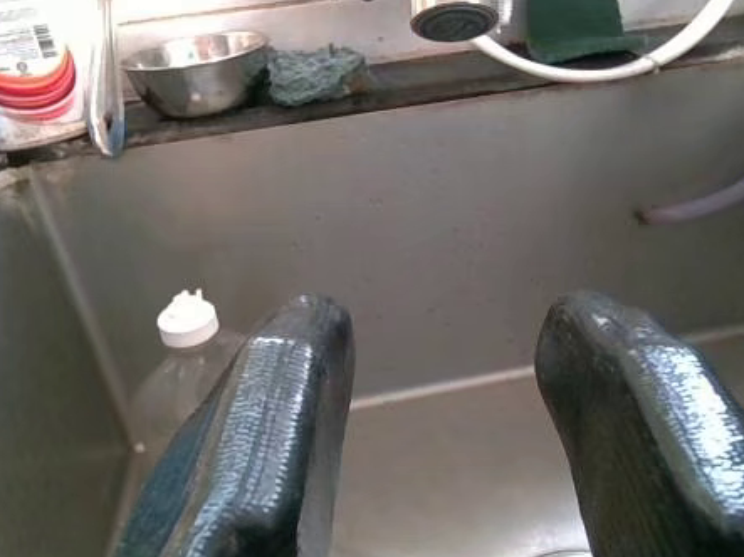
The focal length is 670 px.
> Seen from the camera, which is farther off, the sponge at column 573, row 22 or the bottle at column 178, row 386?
the sponge
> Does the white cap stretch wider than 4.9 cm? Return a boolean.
false
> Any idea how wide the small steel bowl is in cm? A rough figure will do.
7 cm
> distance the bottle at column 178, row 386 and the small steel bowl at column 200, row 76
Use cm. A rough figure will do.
17 cm
